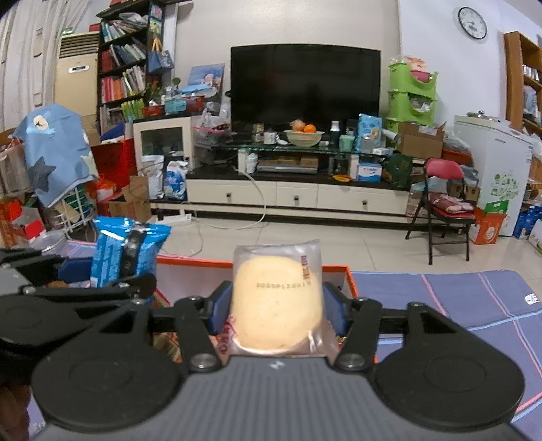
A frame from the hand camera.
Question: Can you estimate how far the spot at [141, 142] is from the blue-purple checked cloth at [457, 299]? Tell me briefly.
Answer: My estimate is 1.90 m.

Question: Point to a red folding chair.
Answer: [445, 168]

